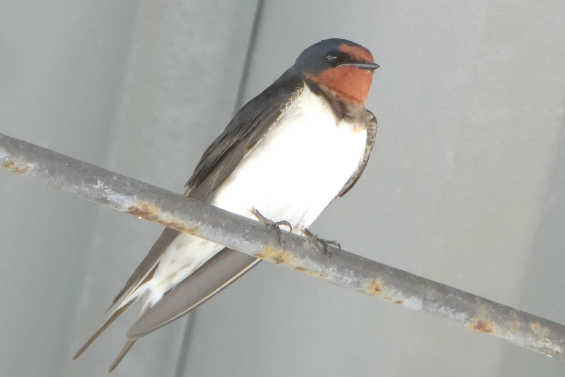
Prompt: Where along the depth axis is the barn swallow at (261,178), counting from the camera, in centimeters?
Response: 34.5 centimeters.

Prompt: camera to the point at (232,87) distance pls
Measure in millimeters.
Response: 477 millimeters.

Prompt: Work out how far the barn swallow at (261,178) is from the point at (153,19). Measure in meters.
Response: 0.142 meters.

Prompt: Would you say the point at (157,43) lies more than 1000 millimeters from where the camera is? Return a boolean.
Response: False

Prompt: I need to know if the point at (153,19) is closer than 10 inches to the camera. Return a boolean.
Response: False

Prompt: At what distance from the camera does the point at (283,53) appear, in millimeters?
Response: 471 millimeters.

